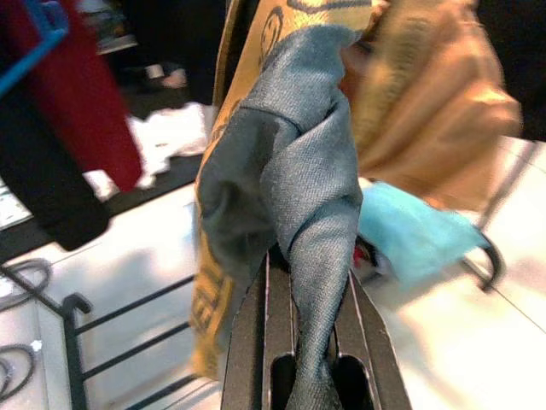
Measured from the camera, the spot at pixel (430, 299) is 92.0 cm away.
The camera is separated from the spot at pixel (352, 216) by 8.2 cm.
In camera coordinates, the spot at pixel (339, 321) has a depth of 7.1 cm.
